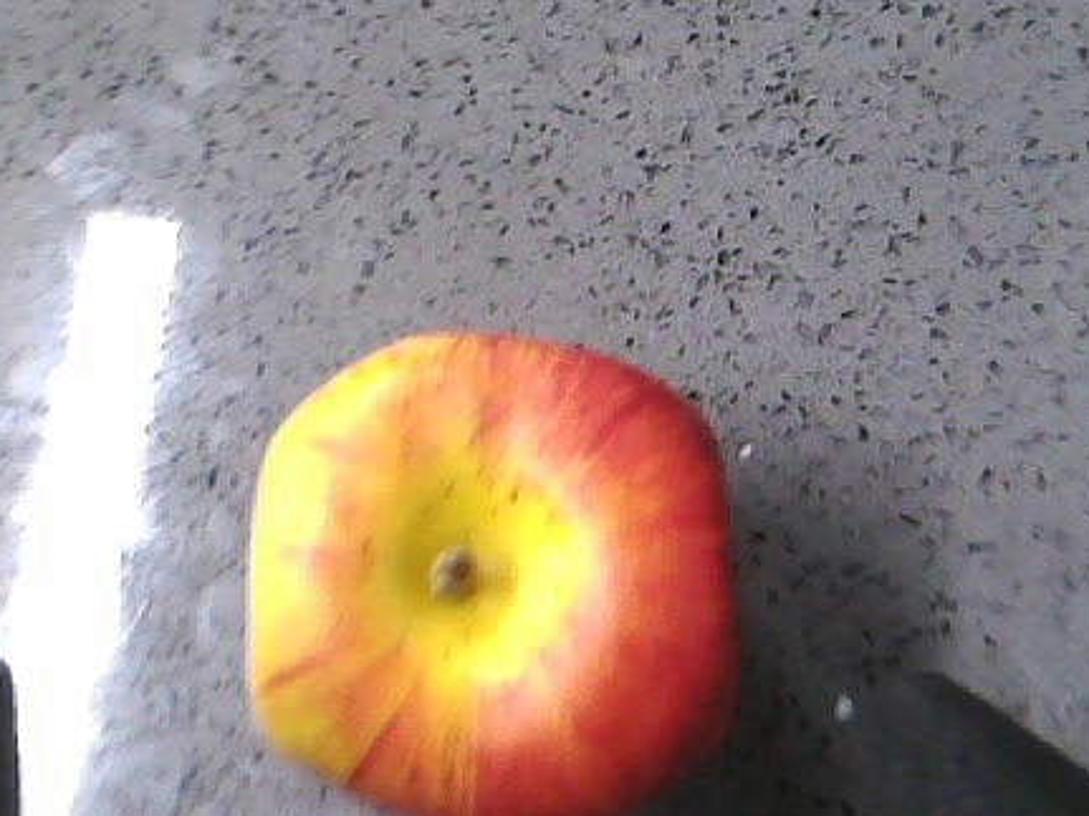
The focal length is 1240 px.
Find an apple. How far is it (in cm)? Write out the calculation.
Location: (493, 617)
Endpoints: (251, 584), (731, 584)
Apparent size = 731 - 251 = 480 px
Real size ~ 5.9 cm
Distance from the camera = focal length * real size / apparent size = 1240 * 5.9 / 480 = 15.2 cm
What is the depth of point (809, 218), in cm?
21.8
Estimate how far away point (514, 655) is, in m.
0.15
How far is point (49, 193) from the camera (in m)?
0.24
